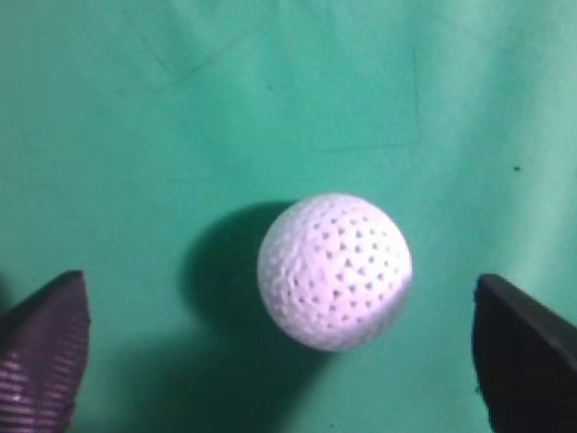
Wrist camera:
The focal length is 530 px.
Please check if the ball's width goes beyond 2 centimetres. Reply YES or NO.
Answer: YES.
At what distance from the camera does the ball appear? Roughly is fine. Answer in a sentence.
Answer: That's 12 centimetres.
